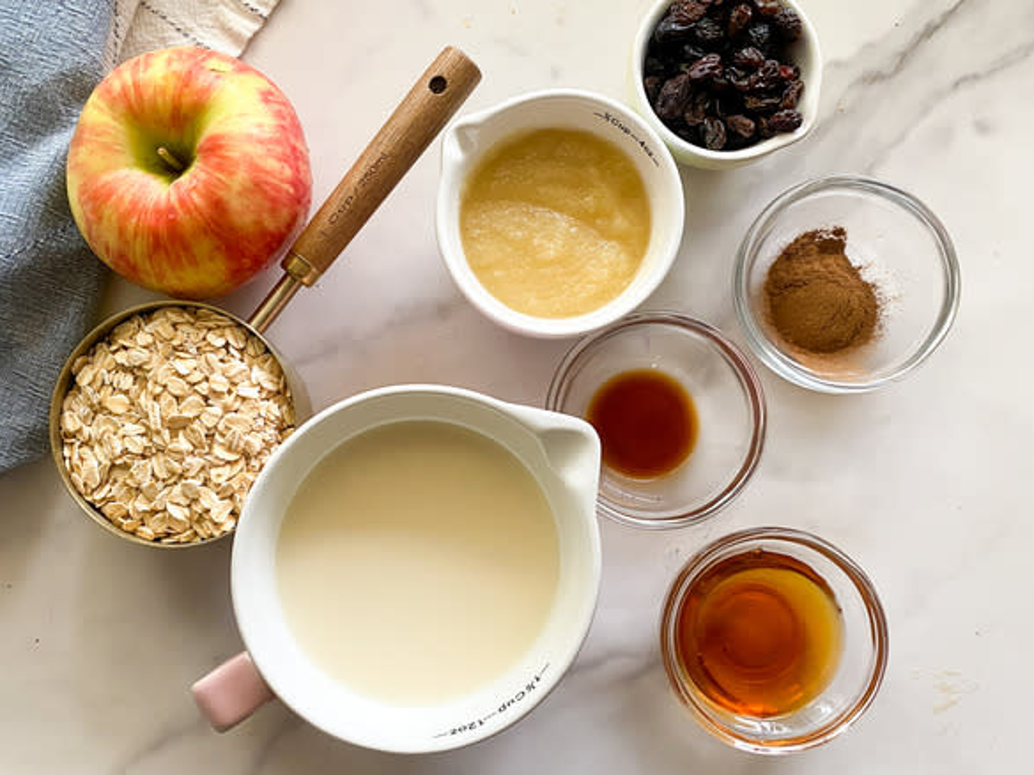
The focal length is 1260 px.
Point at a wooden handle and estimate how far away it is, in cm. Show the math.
Location: (383, 163)
Edges: (294, 276), (466, 55)
Size in pixels = √((466 - 294)² + (276 - 55)²) = 280 px
Physical size ≈ 9.0 cm
Depth = focal length · physical size / size in pixels = 1260 · 9.0 / 280 = 40.5 cm
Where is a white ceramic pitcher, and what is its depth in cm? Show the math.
Location: (342, 705)
Edges: (211, 719), (597, 443)
Size in pixels = √((597 - 211)² + (719 - 443)²) = 475 px
Physical size ≈ 14.7 cm
Depth = focal length · physical size / size in pixels = 1260 · 14.7 / 475 = 39.0 cm
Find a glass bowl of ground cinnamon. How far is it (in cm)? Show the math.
Location: (845, 283)
Edges: (737, 310), (955, 259)
Size in pixels = √((955 - 737)² + (310 - 259)²) = 224 px
Physical size ≈ 7.8 cm
Depth = focal length · physical size / size in pixels = 1260 · 7.8 / 224 = 43.9 cm
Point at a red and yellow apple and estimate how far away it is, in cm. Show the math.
Location: (188, 172)
Edges: (147, 53), (229, 291)
Size in pixels = √((229 - 147)² + (291 - 53)²) = 252 px
Physical size ≈ 7.9 cm
Depth = focal length · physical size / size in pixels = 1260 · 7.9 / 252 = 39.5 cm
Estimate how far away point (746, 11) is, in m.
0.413
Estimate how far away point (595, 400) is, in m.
0.453
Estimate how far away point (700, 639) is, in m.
0.438
